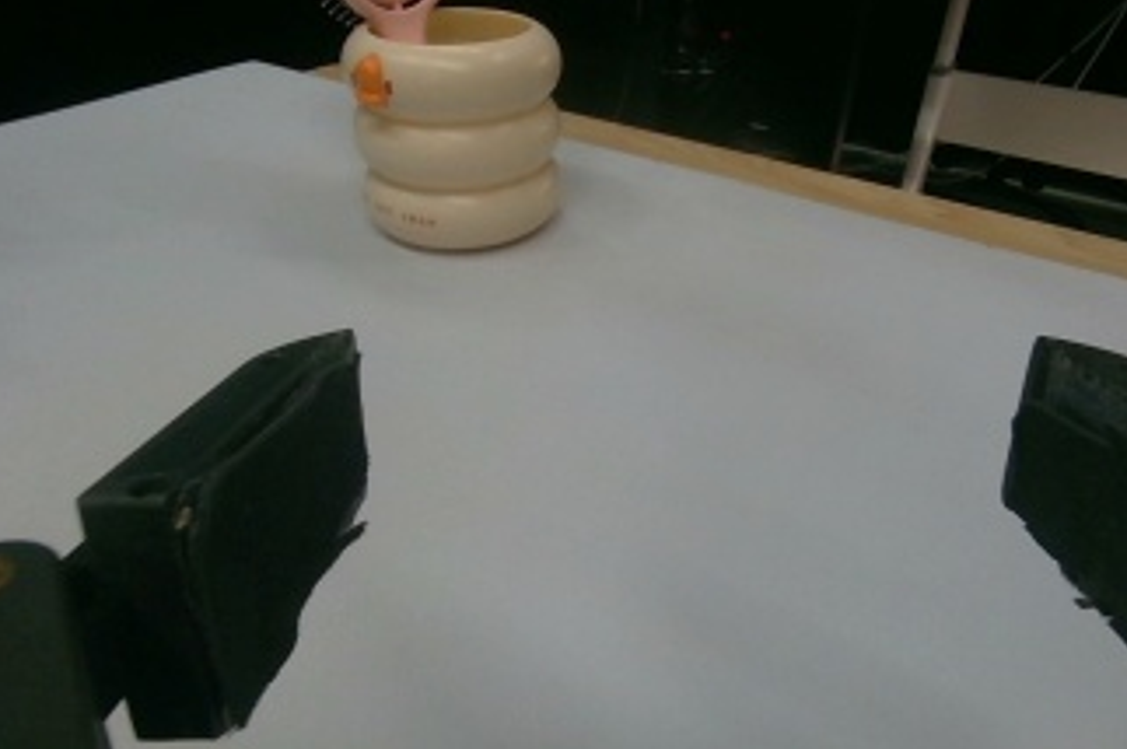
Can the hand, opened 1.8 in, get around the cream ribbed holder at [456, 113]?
No.
